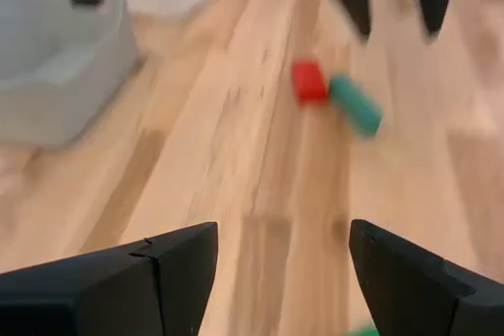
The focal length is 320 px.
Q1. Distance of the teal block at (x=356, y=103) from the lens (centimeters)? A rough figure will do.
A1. Estimated at 30 cm.

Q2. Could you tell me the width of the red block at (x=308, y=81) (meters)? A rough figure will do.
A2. Looks like 0.04 m.

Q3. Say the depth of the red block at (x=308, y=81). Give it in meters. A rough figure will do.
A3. It's 0.34 m away.

